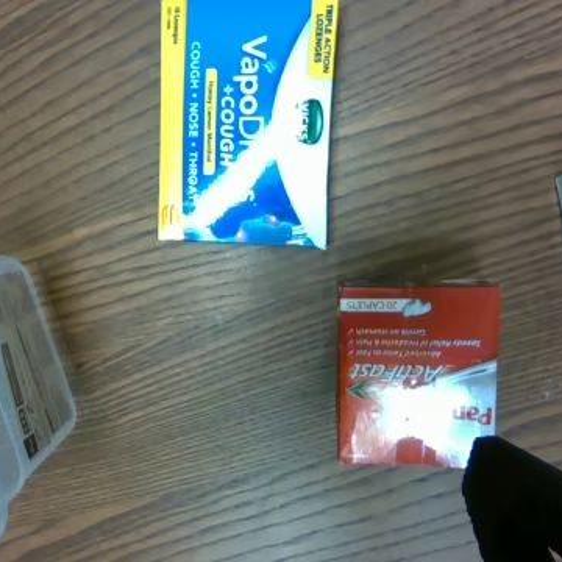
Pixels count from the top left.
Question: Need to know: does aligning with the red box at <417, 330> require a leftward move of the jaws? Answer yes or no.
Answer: no

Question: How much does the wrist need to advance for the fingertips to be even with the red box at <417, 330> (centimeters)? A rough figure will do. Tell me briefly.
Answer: About 13 cm, forward only.

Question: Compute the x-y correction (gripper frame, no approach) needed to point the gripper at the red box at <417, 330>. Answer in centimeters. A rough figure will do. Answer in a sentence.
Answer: It's 9 cm to the right and 4 cm down in the gripper's frame.

